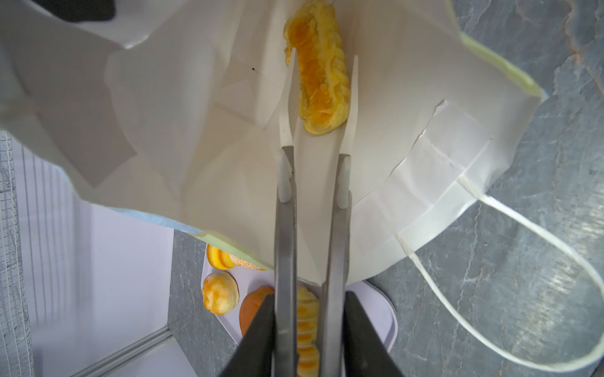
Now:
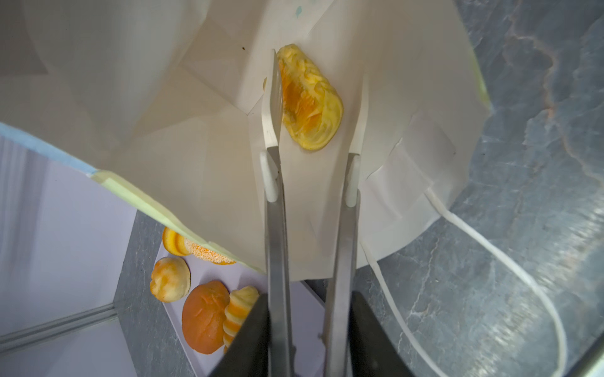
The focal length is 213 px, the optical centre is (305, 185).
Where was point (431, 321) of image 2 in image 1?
[487, 284]
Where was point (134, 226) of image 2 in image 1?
[174, 252]
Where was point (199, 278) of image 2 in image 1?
[247, 287]
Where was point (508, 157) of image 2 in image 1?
[540, 110]
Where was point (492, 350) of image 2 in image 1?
[556, 301]
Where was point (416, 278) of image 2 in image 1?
[464, 246]
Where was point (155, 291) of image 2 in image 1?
[209, 306]
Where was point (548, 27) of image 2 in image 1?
out of view
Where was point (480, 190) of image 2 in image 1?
[515, 149]
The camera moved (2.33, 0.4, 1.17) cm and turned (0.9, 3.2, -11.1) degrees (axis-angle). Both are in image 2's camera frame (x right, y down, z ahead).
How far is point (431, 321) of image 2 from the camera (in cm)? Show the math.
Same point in image 1: (487, 284)
Lens distortion: small, but non-square pixels can throw off triangulation
Depth ≈ 19.0 cm
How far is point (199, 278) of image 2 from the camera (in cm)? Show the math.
Same point in image 1: (247, 287)
Lens distortion: small, but non-square pixels can throw off triangulation
Depth ≈ 38.8 cm
